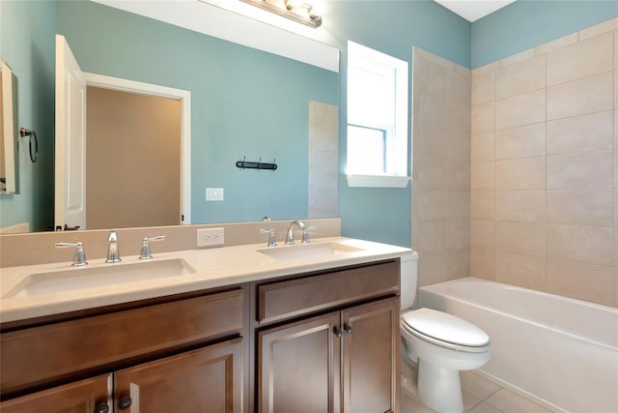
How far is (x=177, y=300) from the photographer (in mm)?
862

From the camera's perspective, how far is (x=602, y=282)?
76.0 inches

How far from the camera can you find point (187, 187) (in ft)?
4.66

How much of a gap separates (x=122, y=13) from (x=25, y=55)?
0.41 m

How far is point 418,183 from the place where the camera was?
7.43 feet

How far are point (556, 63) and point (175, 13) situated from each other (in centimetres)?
247

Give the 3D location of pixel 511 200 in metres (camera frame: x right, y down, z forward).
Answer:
(1.60, -0.05, 2.36)

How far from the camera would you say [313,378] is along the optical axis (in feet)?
3.72

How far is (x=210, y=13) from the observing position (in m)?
1.46

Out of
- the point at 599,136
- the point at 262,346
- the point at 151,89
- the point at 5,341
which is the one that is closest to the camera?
the point at 5,341

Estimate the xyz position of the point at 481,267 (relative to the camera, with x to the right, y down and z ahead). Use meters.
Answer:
(1.49, 0.52, 2.58)

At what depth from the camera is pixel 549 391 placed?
1.65 meters

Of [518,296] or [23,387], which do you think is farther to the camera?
[518,296]

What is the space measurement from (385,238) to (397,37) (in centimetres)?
143

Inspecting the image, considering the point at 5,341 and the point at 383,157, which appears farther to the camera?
the point at 383,157

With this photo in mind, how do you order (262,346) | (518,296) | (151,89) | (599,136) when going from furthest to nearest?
(518,296) > (599,136) > (151,89) > (262,346)

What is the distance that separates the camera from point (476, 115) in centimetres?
259

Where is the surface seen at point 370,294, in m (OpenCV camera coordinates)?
(0.26, 0.38, 1.29)

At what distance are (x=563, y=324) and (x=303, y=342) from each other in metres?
1.98

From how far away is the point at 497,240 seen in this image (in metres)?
2.47

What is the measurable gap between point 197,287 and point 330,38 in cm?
164

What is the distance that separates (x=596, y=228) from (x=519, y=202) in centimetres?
48

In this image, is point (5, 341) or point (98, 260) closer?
point (5, 341)
